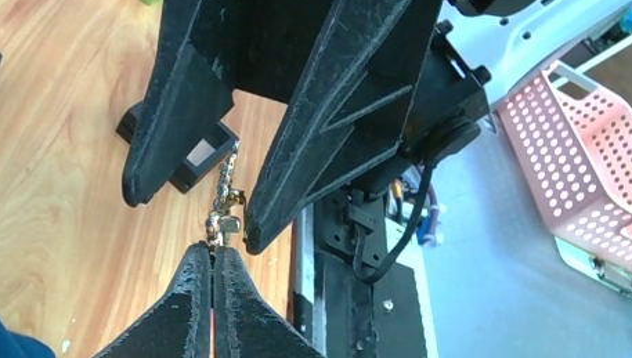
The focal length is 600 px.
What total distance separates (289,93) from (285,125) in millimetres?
61

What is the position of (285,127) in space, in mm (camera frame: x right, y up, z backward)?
(-9, 14, -163)

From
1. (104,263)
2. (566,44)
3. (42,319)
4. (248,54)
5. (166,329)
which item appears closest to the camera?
(166,329)

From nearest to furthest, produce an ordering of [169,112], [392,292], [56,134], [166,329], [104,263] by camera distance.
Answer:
[166,329]
[169,112]
[104,263]
[56,134]
[392,292]

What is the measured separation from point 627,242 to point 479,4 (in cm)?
55.3

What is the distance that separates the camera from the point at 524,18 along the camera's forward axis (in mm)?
438

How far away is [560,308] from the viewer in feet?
2.181

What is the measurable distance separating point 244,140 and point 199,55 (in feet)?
1.050

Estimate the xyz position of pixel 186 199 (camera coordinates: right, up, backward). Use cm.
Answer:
(-9.3, -1.5, -41.6)

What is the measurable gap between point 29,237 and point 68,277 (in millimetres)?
32

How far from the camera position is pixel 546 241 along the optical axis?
29.28 inches

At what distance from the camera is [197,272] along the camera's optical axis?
0.116 meters

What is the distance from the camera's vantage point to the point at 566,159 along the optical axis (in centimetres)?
76.4

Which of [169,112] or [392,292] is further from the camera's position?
[392,292]

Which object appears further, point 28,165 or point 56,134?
point 56,134

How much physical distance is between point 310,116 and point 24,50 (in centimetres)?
32.5

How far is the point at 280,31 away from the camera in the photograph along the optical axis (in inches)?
8.20

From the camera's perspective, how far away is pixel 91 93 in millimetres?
419

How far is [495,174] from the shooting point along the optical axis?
0.770 meters

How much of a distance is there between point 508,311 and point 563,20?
0.282m

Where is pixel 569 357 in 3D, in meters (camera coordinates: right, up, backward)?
(0.238, -0.172, -0.615)

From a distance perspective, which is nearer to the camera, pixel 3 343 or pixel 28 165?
pixel 3 343

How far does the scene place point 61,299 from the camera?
31.2 cm
